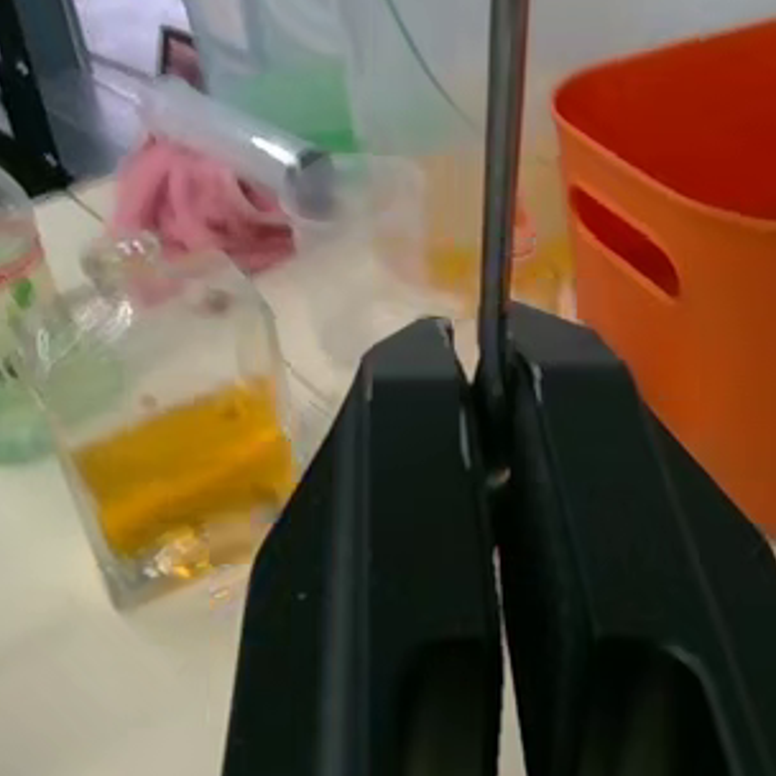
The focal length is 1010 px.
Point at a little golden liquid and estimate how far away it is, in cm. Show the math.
Pixel: (187, 483)
Edges: (97, 523), (289, 453)
Apparent size = sqrt((289 - 97)**2 + (523 - 453)**2) = 204 px
True size ~ 7.9 cm
Distance = focal length * true size / apparent size = 1010 * 7.9 / 204 = 39.1 cm
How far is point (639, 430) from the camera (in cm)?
7.3
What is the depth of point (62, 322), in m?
0.378
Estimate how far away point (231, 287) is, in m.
0.385
